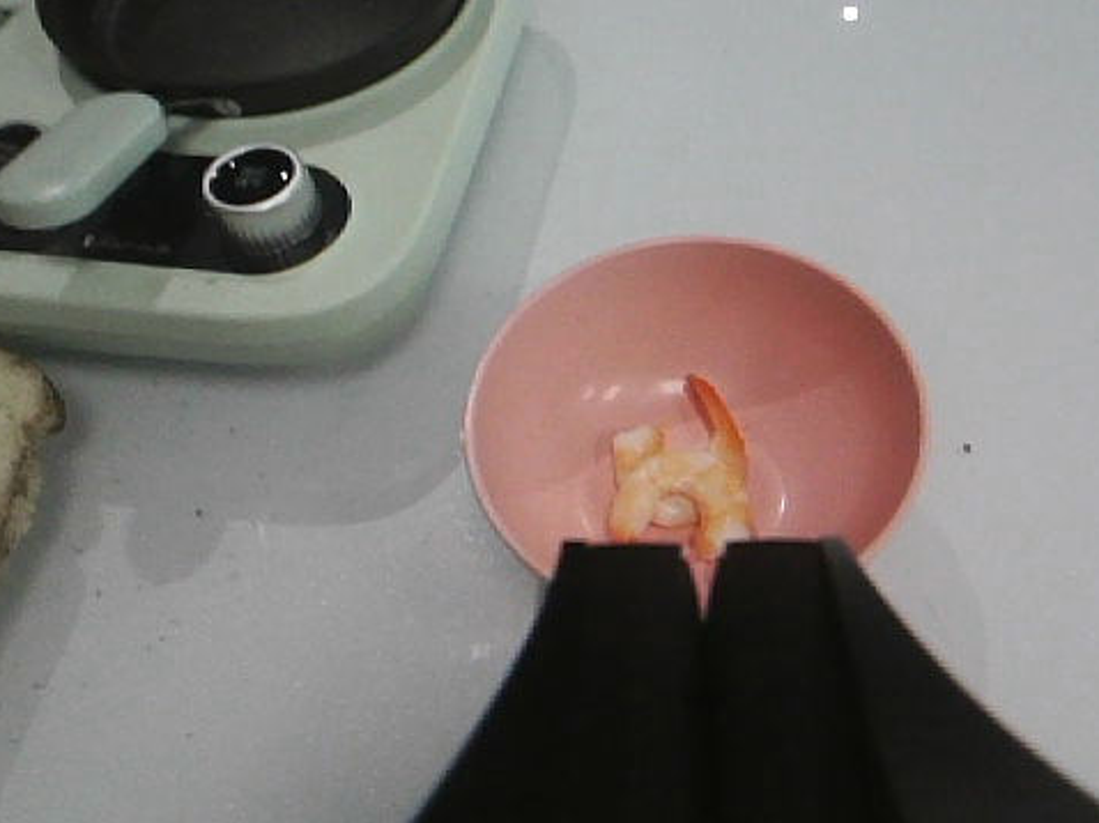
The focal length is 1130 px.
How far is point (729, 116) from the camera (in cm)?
49.5
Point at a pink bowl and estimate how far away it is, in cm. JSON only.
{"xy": [815, 371], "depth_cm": 37.7}
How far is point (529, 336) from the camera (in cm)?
35.7
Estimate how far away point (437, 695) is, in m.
0.34
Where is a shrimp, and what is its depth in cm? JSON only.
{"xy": [667, 486], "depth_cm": 36.0}
